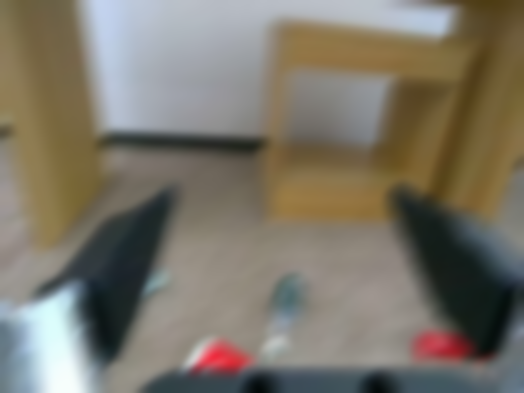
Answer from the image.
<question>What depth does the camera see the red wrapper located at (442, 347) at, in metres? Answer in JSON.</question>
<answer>{"result_m": 0.571}</answer>
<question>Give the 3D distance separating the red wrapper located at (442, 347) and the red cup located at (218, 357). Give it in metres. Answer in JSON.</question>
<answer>{"result_m": 0.485}</answer>
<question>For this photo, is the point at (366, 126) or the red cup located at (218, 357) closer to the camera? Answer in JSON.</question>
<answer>{"result": "red cup located at (218, 357)"}</answer>
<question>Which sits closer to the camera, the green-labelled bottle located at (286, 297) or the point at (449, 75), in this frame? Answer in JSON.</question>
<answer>{"result": "green-labelled bottle located at (286, 297)"}</answer>
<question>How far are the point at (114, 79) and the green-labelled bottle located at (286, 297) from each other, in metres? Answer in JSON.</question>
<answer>{"result_m": 1.087}</answer>
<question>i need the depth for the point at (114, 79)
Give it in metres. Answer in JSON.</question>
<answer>{"result_m": 1.175}</answer>
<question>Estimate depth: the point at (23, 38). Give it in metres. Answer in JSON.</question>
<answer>{"result_m": 0.608}</answer>
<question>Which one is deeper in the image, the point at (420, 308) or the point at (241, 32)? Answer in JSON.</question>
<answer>{"result": "point at (241, 32)"}</answer>
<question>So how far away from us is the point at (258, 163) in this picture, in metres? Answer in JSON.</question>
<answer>{"result_m": 1.244}</answer>
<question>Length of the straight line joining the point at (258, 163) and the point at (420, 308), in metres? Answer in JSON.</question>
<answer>{"result_m": 0.788}</answer>
